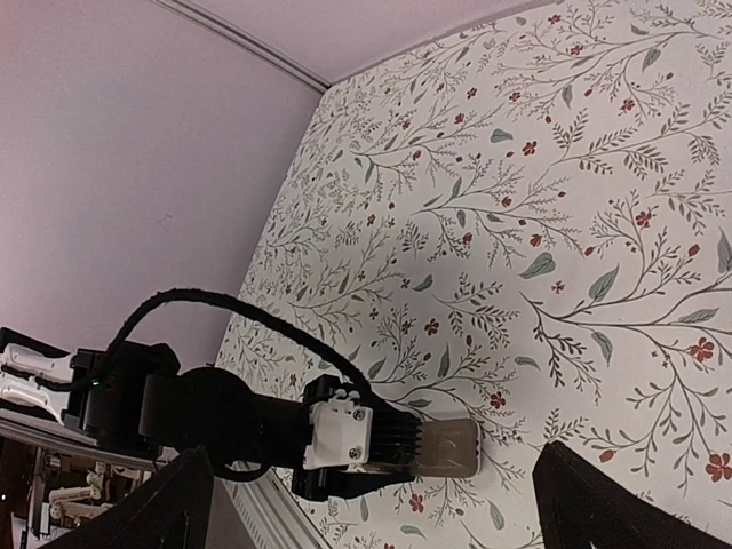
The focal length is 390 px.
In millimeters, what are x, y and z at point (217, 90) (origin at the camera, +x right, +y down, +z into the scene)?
(-339, -411, 773)

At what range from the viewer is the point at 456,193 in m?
0.408

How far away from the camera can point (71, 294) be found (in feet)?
2.153

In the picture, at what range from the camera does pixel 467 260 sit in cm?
36.7

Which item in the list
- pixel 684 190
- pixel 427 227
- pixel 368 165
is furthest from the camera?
pixel 368 165

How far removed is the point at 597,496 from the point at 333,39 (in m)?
0.824

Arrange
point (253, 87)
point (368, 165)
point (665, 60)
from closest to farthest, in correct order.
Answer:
point (665, 60) → point (368, 165) → point (253, 87)

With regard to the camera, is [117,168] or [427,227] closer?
[427,227]

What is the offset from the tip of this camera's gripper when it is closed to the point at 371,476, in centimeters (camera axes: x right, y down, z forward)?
(0.1, 10.9, 19.0)

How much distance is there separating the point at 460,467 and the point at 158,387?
0.224 meters

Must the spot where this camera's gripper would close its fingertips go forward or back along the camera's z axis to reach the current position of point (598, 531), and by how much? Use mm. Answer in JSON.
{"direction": "back", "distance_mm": 34}

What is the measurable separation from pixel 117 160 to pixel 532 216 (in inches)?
30.62

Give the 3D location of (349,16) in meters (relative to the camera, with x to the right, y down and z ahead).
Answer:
(-0.034, -0.467, 0.607)

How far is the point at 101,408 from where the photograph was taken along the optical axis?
227 millimetres

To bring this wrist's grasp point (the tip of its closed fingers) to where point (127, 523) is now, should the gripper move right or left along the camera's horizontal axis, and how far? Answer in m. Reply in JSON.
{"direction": "left", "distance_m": 0.048}

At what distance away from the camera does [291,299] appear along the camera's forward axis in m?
0.621

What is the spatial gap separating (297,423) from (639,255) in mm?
283

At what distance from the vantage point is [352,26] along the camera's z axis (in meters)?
0.632

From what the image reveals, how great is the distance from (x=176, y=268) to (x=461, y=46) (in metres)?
0.703

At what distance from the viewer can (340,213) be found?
58.9 cm

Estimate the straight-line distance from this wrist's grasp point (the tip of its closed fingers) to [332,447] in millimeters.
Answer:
172

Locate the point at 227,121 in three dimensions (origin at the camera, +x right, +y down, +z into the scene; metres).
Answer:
(-0.319, -0.341, 0.799)

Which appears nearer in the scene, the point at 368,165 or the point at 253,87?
the point at 368,165

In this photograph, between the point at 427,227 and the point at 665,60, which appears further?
the point at 427,227

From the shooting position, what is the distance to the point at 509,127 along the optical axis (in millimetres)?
375

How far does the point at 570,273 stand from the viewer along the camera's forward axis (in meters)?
0.278

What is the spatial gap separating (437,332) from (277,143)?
68.4cm
